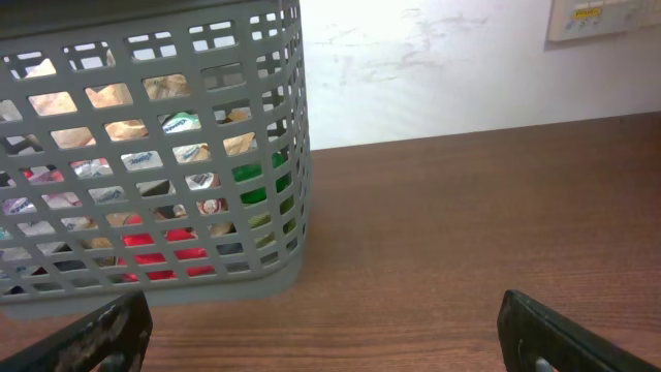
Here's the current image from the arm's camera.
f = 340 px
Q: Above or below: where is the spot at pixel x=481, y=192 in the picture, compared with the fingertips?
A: above
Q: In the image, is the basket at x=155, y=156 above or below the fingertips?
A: above
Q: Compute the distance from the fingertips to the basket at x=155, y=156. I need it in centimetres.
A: 19.3
